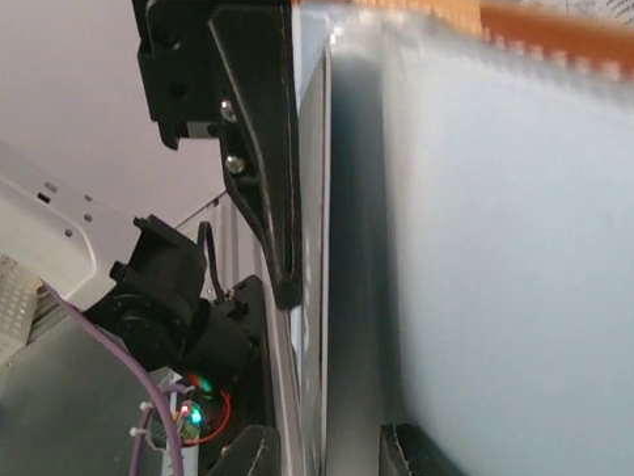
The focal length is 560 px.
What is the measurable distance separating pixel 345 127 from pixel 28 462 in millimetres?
664

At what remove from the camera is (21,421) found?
682mm

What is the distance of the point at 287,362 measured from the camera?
46.9 cm

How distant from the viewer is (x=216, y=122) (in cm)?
18.5

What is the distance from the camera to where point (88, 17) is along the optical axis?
602 mm

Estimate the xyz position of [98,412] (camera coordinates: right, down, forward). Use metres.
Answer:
(-0.229, 0.183, 0.588)

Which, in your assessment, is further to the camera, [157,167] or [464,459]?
[157,167]

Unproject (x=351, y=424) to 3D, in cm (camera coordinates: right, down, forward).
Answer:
(0.6, 3.4, 10.3)

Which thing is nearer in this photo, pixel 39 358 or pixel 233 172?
pixel 233 172

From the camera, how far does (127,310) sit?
38.8cm

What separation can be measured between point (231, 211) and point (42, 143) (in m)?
0.24

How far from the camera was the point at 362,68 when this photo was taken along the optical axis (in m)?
0.09

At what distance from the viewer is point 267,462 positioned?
8.3 cm

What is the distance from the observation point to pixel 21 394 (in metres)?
0.73

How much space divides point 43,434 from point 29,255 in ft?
1.18

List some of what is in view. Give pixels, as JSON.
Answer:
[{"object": "pale blue-grey pocket", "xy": [620, 303]}]

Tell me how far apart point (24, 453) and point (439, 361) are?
2.251 ft

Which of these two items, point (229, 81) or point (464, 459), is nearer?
point (464, 459)
